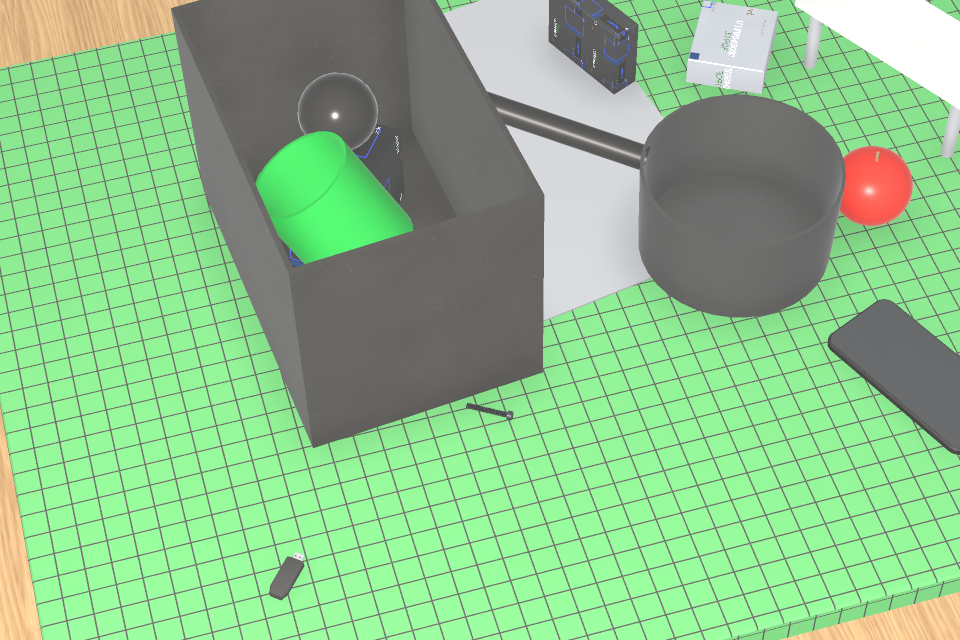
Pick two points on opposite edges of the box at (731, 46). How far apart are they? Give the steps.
Physical span ≈ 7.1 cm
Opposite edges: (693, 40), (770, 52)
Span in the image = sqrt((770 - 693)^2 + (52 - 40)^2) = 78 px
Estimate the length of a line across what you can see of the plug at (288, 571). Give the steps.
Physical span ≈ 4.0 cm
Opposite edges: (275, 597), (299, 553)
Span in the image = sqrt((299 - 275)^2 + (597 - 553)^2) = 50 px
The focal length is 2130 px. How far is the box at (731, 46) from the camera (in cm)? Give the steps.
Distance = focal length * physical span / span in the image = 2130 * 7.1 / 78 = 193.9 cm
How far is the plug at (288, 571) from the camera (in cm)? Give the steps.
Distance = focal length * physical span / span in the image = 2130 * 4.0 / 50 = 170.4 cm
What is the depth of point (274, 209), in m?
1.68
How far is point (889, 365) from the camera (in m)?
1.74
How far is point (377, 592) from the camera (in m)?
1.62
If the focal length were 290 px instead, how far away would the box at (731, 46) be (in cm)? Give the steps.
Distance = focal length * physical span / span in the image = 290 * 7.1 / 78 = 26.4 cm
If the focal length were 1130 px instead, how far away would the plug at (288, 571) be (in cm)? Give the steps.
Distance = focal length * physical span / span in the image = 1130 * 4.0 / 50 = 90.4 cm
